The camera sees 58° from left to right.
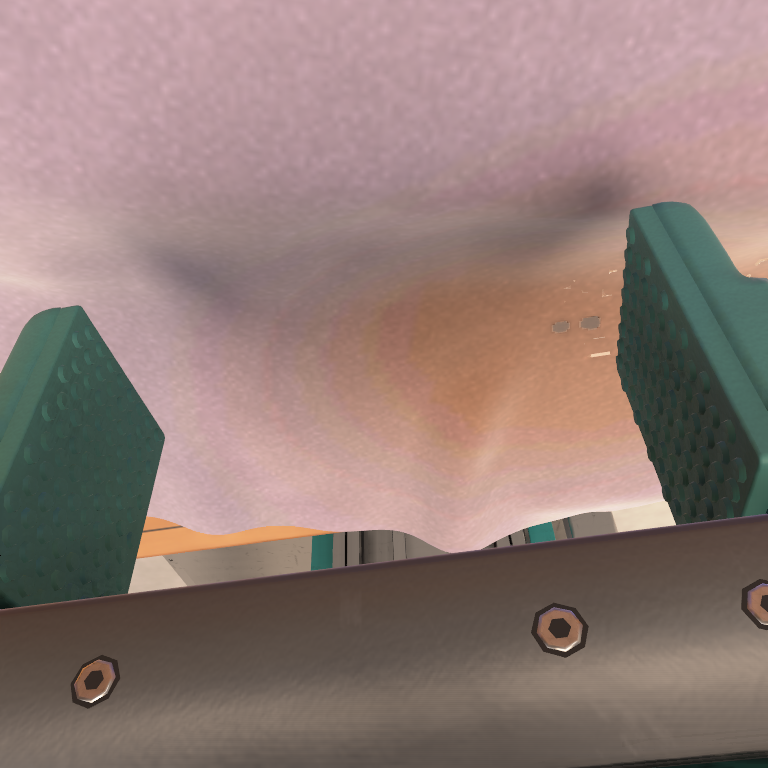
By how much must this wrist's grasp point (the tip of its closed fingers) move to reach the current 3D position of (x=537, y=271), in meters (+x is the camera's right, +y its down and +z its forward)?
(0.042, -0.020, 0.044)

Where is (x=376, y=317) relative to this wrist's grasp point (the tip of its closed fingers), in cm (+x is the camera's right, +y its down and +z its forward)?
(0.2, -0.9, 5.7)

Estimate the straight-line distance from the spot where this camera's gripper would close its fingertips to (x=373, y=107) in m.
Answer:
0.041

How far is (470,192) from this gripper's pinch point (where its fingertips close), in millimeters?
34

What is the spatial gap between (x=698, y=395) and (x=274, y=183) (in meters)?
0.081

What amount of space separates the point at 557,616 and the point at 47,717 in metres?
0.047

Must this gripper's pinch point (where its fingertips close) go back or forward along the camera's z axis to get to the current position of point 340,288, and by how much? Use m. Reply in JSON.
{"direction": "forward", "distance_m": 0.045}

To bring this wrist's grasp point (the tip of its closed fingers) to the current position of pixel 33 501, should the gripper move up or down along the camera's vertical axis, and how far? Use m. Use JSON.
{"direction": "down", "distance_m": 0.026}

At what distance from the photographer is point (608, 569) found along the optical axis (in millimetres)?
63

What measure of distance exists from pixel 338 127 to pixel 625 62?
0.049 m

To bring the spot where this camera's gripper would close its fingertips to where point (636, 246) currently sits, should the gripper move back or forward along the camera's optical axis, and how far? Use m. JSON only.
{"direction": "back", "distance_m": 0.019}

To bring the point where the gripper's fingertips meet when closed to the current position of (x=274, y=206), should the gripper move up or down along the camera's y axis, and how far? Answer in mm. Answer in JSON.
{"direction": "up", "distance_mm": 25}

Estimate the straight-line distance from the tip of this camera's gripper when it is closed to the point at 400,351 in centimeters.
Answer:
6.7

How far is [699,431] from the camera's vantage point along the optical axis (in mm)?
95

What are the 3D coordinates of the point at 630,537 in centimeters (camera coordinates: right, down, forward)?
(2.3, 1.4, 6.5)

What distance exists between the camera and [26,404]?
0.106m

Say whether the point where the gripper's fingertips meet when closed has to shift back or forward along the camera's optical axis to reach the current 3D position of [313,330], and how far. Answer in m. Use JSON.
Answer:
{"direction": "forward", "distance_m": 0.059}

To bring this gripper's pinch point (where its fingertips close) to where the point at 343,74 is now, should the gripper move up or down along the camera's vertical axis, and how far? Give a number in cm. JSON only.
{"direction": "up", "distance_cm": 4.3}

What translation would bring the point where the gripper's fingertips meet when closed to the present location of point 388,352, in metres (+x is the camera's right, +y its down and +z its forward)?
(0.005, 0.000, 0.066)

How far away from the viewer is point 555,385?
21.0 cm
